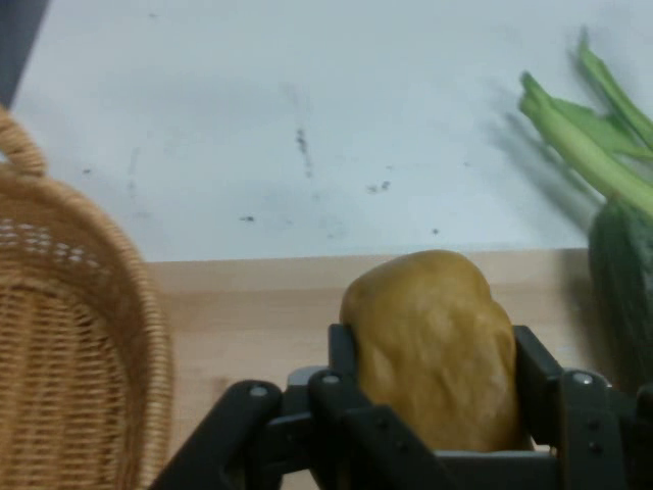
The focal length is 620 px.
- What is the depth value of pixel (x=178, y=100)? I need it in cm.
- About 41.6 cm from the camera.
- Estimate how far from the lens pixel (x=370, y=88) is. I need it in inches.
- 16.0 in, roughly.
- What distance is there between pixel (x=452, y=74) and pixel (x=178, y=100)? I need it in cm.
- It's about 18.3 cm.
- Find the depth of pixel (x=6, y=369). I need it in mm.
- Looks like 347 mm.
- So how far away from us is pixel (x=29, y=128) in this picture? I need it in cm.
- It's 41.7 cm away.
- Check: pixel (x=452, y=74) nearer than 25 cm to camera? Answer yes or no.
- No
